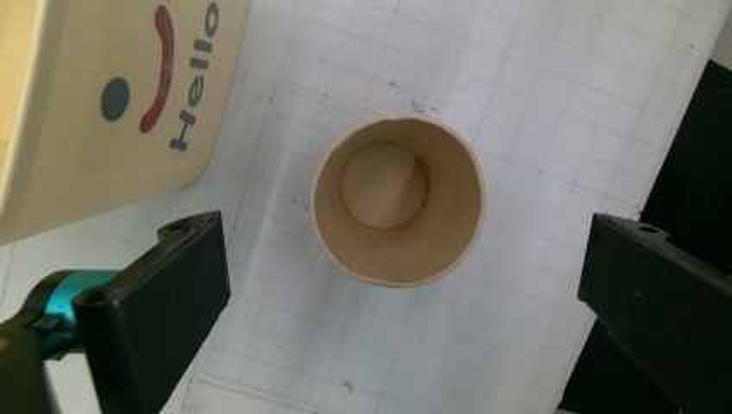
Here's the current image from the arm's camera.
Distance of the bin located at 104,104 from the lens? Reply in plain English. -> The camera sees the bin located at 104,104 at a depth of 11.1 cm.
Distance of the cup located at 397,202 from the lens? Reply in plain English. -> The camera sees the cup located at 397,202 at a depth of 23.3 cm.
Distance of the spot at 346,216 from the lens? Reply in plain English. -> The camera sees the spot at 346,216 at a depth of 22.0 cm.
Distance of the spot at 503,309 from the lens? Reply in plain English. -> The camera sees the spot at 503,309 at a depth of 24.8 cm.
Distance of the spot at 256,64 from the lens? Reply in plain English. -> The camera sees the spot at 256,64 at a depth of 21.9 cm.
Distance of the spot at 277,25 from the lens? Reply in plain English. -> The camera sees the spot at 277,25 at a depth of 21.7 cm.
